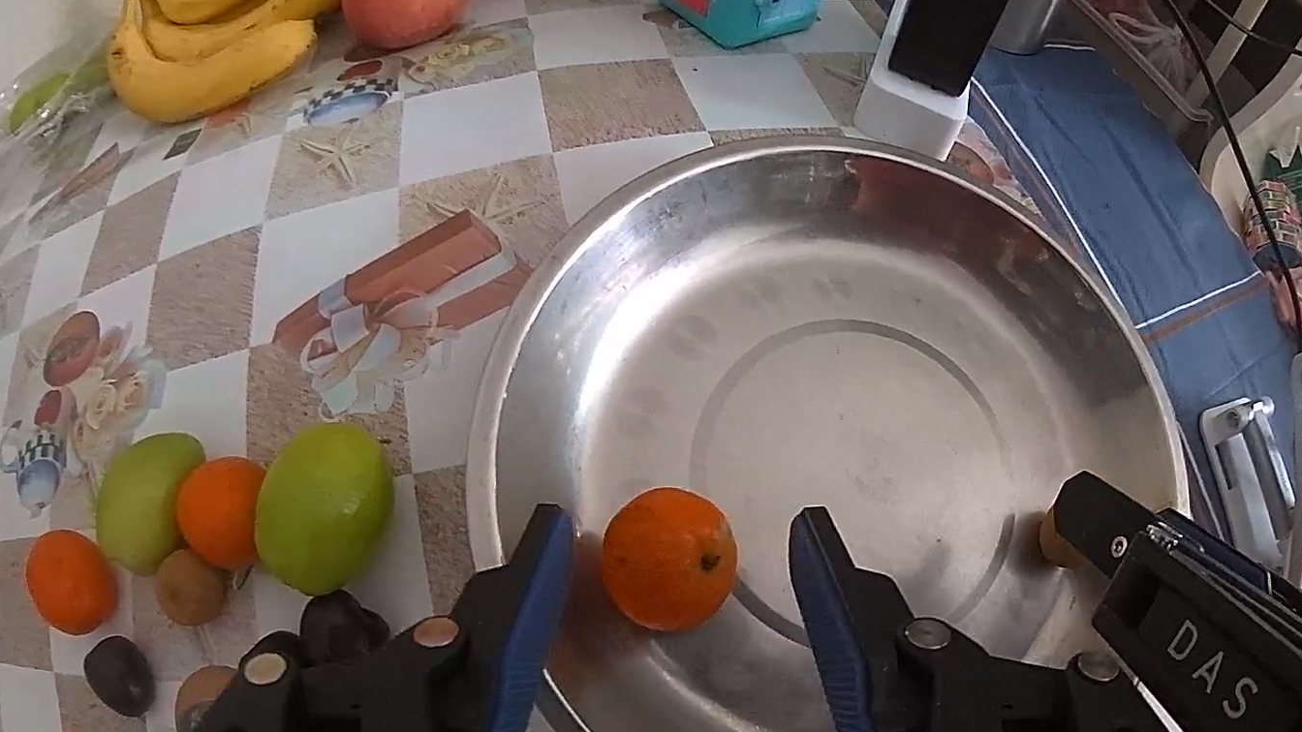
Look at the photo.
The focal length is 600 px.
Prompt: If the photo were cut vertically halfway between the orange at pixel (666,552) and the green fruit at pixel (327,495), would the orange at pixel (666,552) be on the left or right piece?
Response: right

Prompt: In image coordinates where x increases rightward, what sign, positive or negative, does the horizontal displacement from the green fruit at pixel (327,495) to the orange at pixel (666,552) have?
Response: positive

